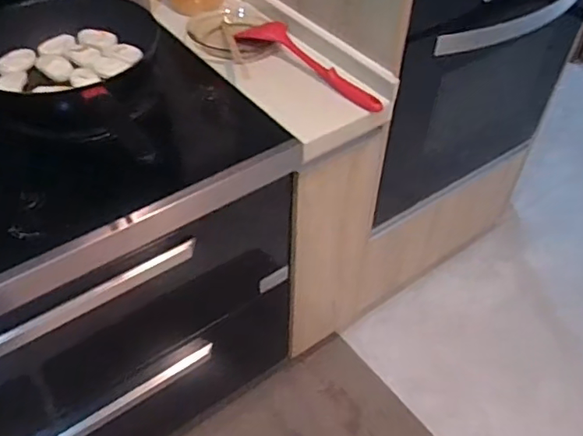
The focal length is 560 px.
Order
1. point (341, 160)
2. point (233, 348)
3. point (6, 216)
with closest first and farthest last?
1. point (6, 216)
2. point (341, 160)
3. point (233, 348)

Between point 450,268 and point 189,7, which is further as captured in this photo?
point 450,268

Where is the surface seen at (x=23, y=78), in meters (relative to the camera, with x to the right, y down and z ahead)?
(-0.420, -0.219, 0.874)

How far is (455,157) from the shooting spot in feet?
4.587

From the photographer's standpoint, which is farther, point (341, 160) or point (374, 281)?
point (374, 281)

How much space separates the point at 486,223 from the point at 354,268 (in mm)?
655

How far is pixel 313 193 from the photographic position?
40.35 inches

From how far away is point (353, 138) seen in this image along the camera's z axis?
0.988 m

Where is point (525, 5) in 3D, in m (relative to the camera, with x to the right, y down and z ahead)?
(0.460, -0.417, 1.095)

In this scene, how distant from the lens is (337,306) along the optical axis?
1.457m

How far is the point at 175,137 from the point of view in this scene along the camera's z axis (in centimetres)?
134.1

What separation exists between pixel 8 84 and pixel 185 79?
0.504m

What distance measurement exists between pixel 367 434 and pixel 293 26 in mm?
1014

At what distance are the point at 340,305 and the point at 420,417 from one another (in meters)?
0.374

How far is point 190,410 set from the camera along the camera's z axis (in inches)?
54.35

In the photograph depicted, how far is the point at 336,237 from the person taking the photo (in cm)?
120.4

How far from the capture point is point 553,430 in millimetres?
1474

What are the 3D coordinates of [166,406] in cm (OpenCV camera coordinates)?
(-30.9, 46.8, 137.9)

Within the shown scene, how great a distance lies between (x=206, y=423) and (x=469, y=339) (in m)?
0.872

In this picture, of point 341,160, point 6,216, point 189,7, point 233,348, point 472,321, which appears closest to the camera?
point 6,216

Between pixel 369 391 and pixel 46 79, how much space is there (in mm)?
1062

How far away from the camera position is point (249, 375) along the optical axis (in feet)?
4.665

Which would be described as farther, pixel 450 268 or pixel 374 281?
pixel 450 268
